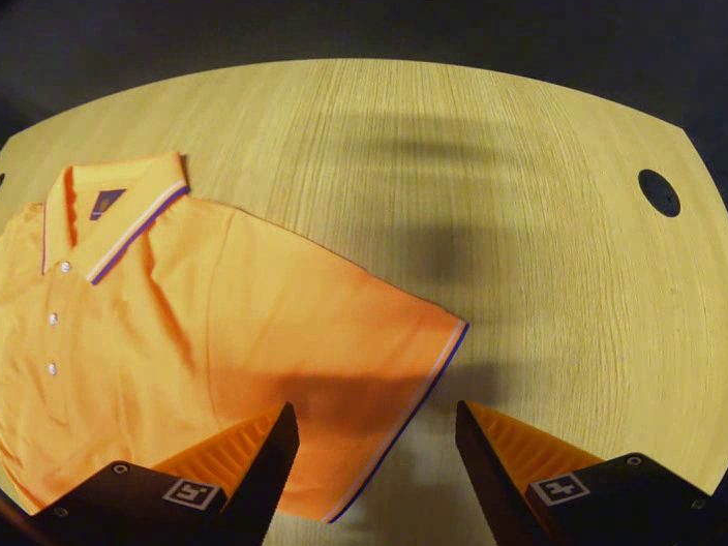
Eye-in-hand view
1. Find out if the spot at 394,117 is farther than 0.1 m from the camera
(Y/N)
Y
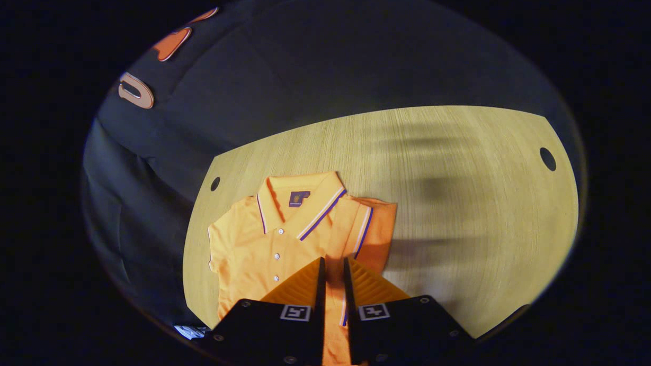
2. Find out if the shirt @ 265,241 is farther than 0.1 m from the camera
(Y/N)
Y
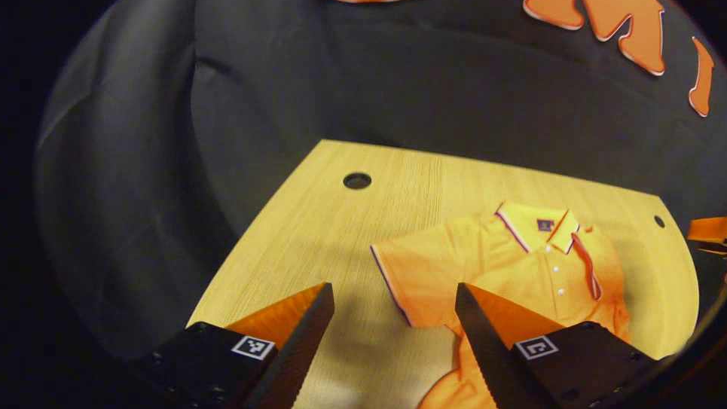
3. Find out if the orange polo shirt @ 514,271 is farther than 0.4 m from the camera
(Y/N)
N
